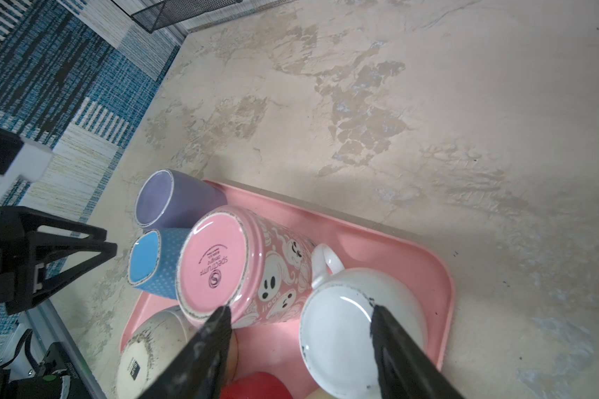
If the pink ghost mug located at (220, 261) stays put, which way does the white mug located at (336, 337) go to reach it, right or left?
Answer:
left
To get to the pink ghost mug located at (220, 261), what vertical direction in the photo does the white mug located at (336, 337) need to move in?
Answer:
up
